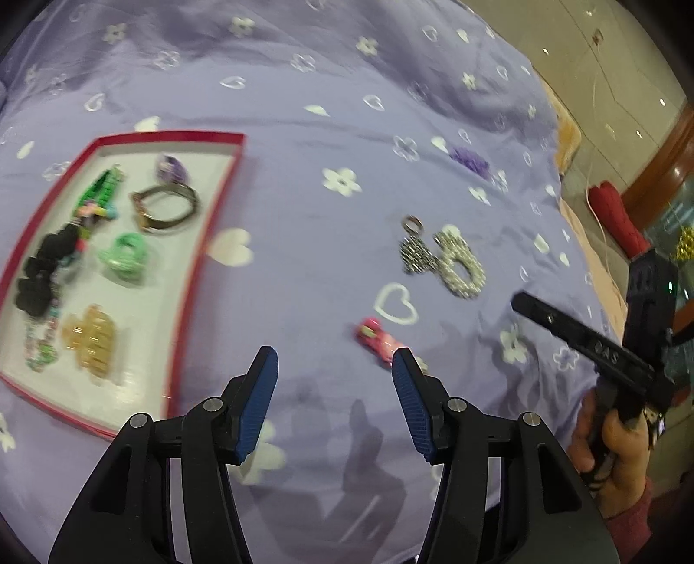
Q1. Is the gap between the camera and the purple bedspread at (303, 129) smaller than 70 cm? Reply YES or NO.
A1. YES

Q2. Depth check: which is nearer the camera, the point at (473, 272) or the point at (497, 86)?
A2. point at (473, 272)

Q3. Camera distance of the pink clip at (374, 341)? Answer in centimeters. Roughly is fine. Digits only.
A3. 18

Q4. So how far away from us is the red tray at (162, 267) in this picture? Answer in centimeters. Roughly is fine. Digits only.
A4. 17

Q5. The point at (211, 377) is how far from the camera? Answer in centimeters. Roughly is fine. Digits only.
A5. 15

